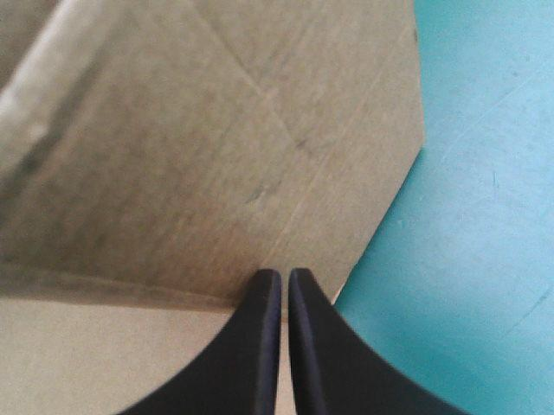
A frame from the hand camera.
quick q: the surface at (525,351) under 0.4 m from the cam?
Yes

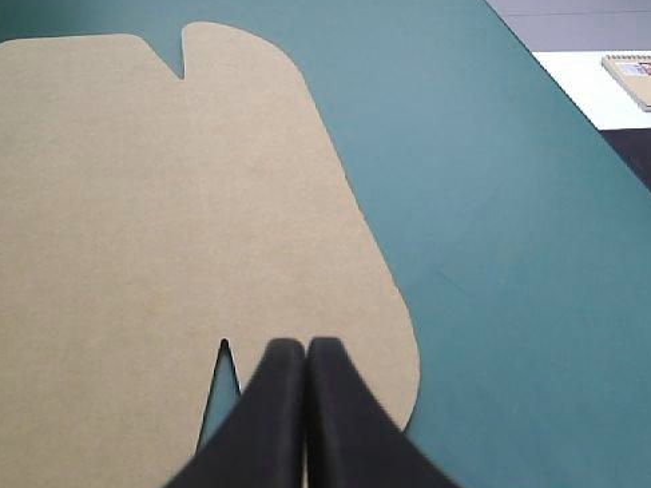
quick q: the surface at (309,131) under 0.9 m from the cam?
Yes

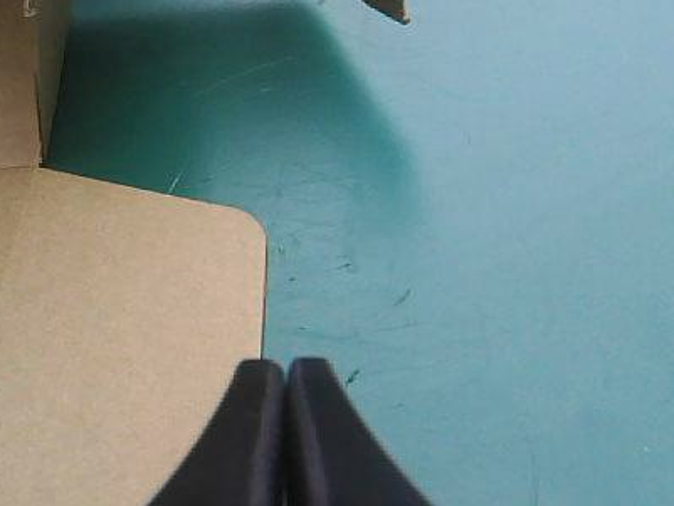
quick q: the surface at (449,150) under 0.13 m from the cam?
No

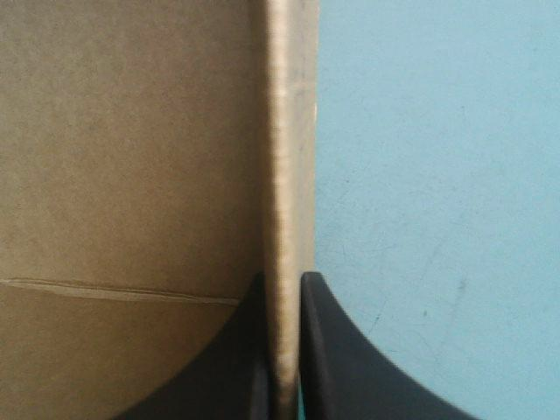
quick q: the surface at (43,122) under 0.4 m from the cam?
Yes

